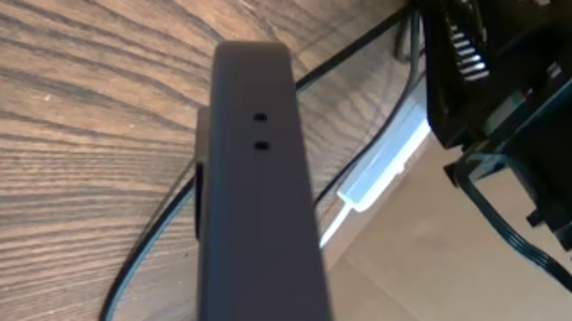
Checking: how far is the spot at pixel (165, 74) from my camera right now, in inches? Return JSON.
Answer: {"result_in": 6.9}
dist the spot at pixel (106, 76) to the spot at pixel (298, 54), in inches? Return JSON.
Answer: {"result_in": 4.4}
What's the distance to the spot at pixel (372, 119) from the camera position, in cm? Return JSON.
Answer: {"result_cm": 43.7}
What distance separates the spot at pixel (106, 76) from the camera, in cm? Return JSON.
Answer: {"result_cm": 15.2}
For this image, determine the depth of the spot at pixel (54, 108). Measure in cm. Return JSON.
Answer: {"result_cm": 14.3}
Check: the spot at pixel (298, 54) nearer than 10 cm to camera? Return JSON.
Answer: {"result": false}
